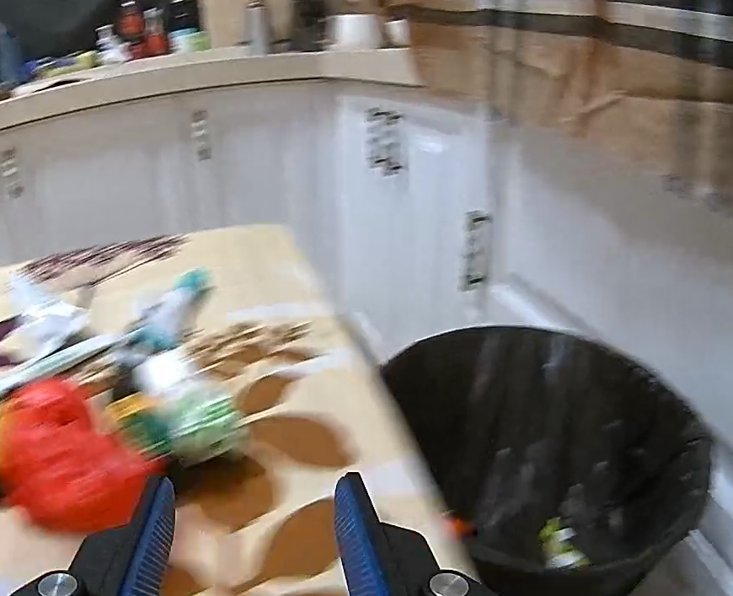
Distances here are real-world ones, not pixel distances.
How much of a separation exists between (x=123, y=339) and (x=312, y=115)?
995 millimetres

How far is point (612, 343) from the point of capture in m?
0.525

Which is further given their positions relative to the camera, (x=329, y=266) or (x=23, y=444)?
(x=329, y=266)

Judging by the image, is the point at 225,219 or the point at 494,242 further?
the point at 225,219

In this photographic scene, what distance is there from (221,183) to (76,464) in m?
1.089

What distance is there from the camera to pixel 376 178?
3.431ft

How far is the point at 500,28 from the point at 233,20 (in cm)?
126.4

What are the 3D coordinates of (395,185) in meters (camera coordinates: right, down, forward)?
(0.059, -0.211, 0.968)

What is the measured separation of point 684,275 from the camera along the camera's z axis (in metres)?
0.422

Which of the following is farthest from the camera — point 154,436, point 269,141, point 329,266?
point 329,266

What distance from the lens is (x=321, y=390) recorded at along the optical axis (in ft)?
0.856

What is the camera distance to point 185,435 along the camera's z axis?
0.619ft

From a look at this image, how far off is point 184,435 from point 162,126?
104.0 centimetres

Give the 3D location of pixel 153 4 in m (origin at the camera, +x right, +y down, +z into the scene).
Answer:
(-0.631, -0.989, 1.407)

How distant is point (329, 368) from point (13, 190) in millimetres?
1062

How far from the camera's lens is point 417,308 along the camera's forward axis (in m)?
0.981

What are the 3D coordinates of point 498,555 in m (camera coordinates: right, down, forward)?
(0.077, 0.133, 0.249)

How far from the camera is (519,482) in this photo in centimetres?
44.0

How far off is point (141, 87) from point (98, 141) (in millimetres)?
156

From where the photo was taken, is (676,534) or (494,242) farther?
(494,242)

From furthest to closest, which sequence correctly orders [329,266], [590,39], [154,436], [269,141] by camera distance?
[329,266], [269,141], [590,39], [154,436]

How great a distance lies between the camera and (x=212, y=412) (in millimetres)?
203

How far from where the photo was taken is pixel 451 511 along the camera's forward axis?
43.7cm
